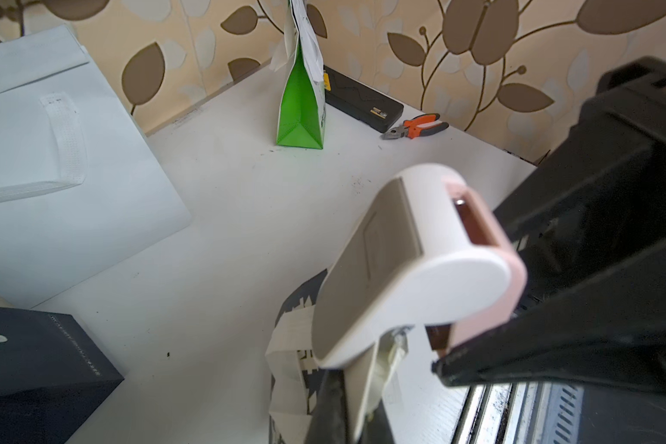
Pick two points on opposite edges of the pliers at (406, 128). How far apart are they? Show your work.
Actual size ≈ 13.6 cm
Edges: (386, 132), (444, 121)
Apparent size = √((444 − 386)² + (132 − 121)²) = 59 px
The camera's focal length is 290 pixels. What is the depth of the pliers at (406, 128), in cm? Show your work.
Depth = focal length × actual size / apparent size = 290 × 13.6 / 59 = 66.8 cm
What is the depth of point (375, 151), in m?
0.604
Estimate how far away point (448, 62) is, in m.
0.668
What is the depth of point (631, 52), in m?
0.494
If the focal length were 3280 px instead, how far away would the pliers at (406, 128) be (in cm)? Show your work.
Depth = focal length × actual size / apparent size = 3280 × 13.6 / 59 = 756.1 cm
